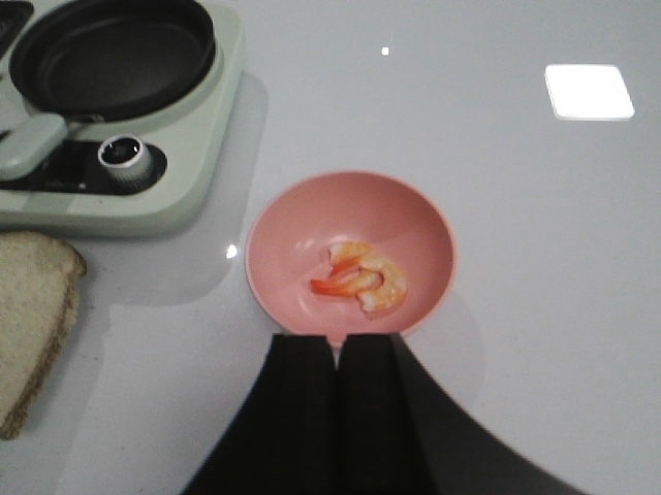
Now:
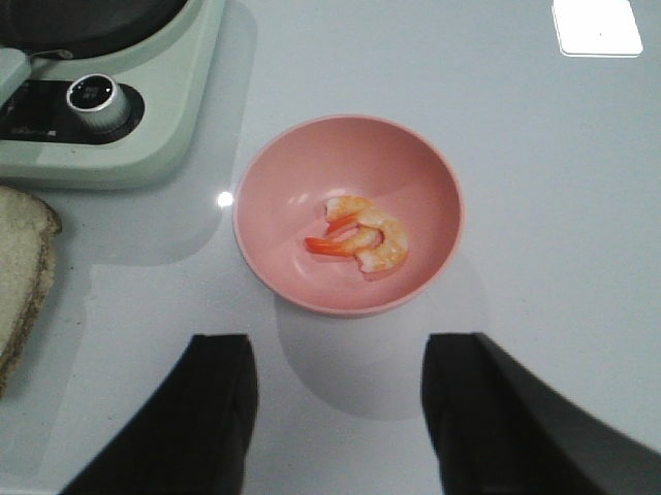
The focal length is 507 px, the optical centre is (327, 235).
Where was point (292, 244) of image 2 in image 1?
[299, 286]
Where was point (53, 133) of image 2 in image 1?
[83, 186]
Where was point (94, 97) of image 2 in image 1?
[123, 155]
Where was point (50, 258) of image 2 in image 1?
[74, 298]
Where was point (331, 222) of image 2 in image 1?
[334, 265]
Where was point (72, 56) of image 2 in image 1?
[104, 119]
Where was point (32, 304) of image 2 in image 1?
[56, 340]
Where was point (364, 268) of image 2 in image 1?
[365, 308]
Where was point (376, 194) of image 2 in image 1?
[375, 240]
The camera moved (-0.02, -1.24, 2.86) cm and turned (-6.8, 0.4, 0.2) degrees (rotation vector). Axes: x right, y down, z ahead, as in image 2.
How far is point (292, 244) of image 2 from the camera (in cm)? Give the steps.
In image 1: (299, 286)
Lens distortion: small
Without the rotation = (299, 286) rotated by (6.8, -0.4, -0.2) degrees = (296, 226)
Shift in y = 226 - 244 = -18 px
Pixels from centre = 226 - 235 = -9 px
Depth = (focal length × move down - pixels from centre × move ahead) / shift = (507 × (-1.24) - (-9) × 2.86) / (-18) = (-628.68 - (-25.74)) / (-18) = -602.94 / (-18) = 33.5 cm
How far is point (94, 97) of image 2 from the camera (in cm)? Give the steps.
In image 1: (123, 155)
Lens distortion: small
Without the rotation = (123, 155) rotated by (6.8, -0.4, -0.2) degrees = (113, 92)
Shift in x = 113 - 94 = 19 px
Pixels from centre = 113 - 327 = -214 px
Depth = (focal length × move right - pixels from centre × move ahead) / shift = (507 × (-0.02) - (-214) × 2.86) / 19 = (-10.14 - (-612.04)) / 19 = 601.9 / 19 = 31.7 cm
